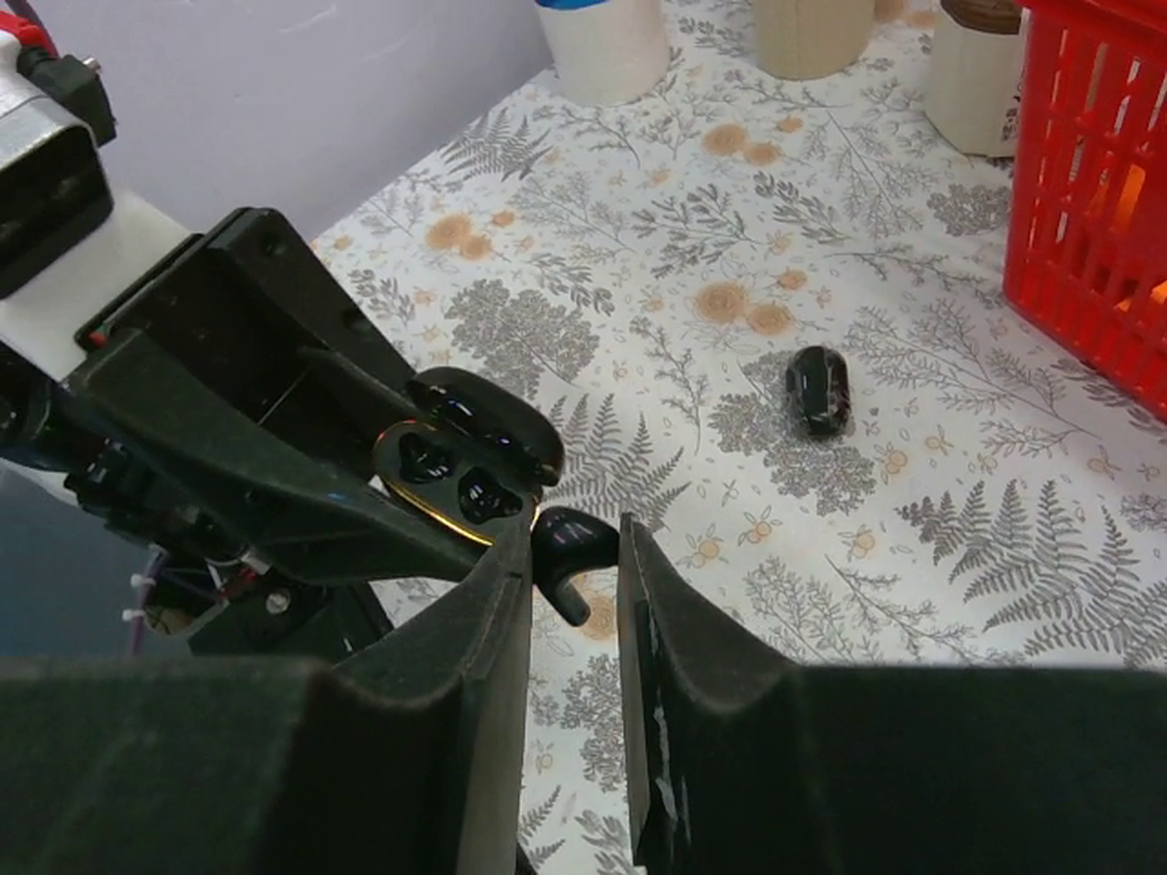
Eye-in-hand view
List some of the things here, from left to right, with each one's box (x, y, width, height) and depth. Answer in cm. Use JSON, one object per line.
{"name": "black glossy oval object", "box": [407, 366, 158, 121], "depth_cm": 20.0}
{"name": "white jar", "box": [536, 0, 135, 106], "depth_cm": 65.3}
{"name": "beige container", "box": [753, 0, 122, 80], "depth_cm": 61.4}
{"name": "black glossy oval object", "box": [786, 346, 66, 92], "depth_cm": 46.2}
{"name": "white jar", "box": [924, 0, 104, 157], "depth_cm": 50.3}
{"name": "red plastic basket", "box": [1005, 0, 162, 419], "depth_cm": 38.1}

